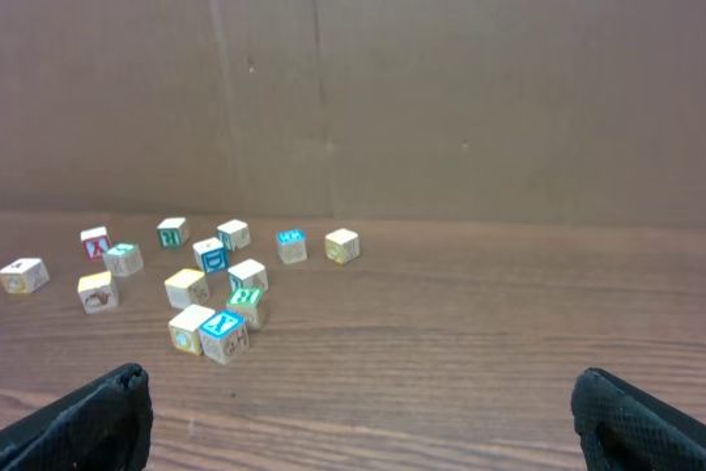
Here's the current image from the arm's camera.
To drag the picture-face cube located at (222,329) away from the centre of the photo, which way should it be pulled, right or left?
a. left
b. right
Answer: a. left
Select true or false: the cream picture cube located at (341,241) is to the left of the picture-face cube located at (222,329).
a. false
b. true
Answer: a. false
